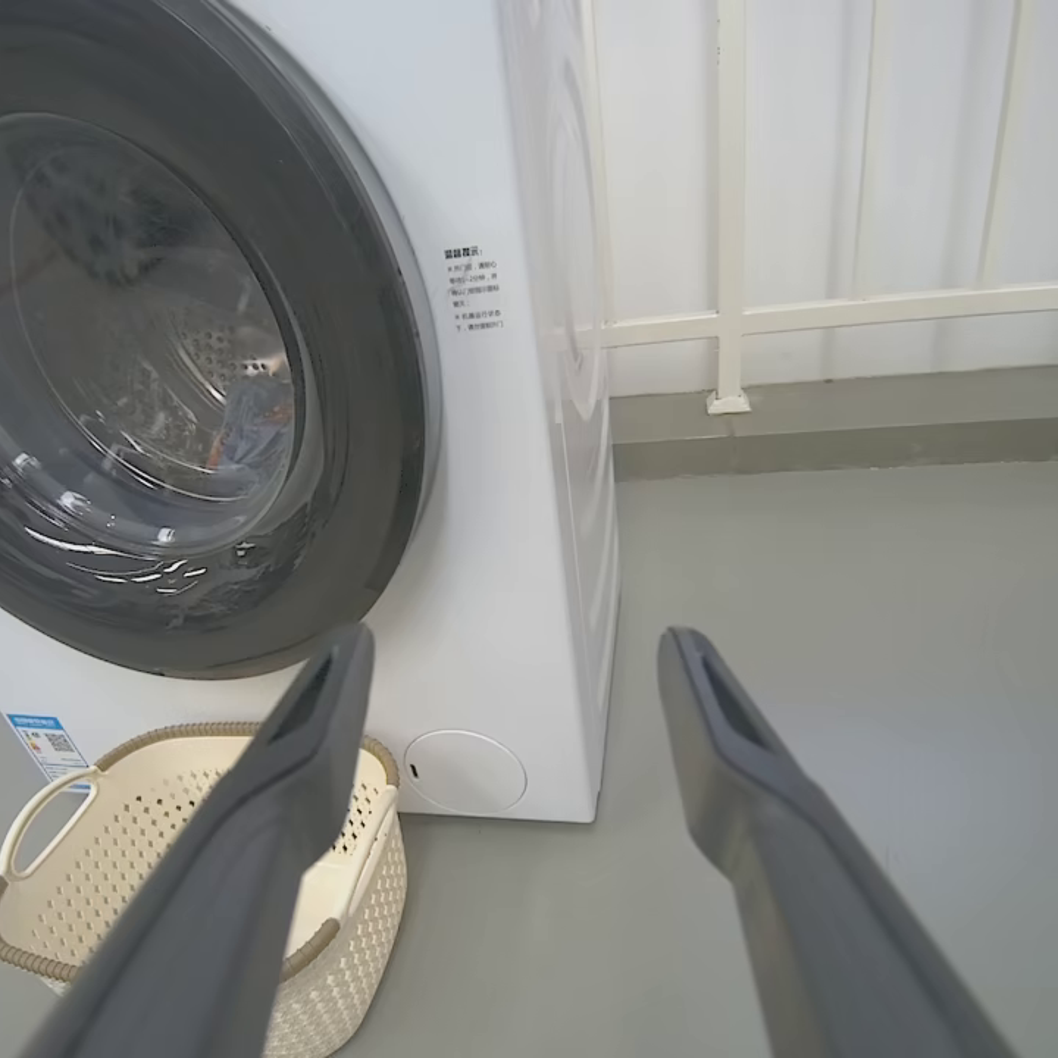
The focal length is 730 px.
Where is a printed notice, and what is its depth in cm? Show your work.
Pixel: (470, 269)
Opposite edges: (470, 245), (479, 330)
Span in pixels = sqrt((479 - 470)^2 + (330 - 245)^2) = 85 px
Actual span ≈ 4.5 cm
Distance from the camera = focal length * actual span / span in pixels = 730 * 4.5 / 85 = 38.6 cm
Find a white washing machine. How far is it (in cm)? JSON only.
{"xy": [171, 237], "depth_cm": 48.5}
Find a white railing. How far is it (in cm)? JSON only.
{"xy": [986, 299], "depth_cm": 113.3}
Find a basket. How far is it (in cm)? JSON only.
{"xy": [59, 898], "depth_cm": 55.0}
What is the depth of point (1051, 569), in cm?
85.3
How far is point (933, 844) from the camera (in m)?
0.56
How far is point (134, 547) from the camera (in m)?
0.56
